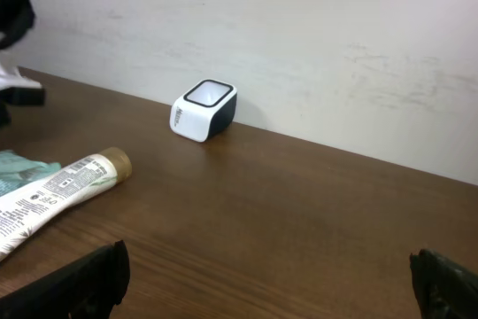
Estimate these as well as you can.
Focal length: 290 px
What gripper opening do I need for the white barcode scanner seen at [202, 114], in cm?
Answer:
11.9 cm.
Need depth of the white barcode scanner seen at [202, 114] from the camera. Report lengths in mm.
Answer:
526 mm.
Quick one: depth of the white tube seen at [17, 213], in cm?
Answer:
27.0 cm.
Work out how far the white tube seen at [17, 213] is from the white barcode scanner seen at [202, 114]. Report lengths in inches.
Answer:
12.3 in.
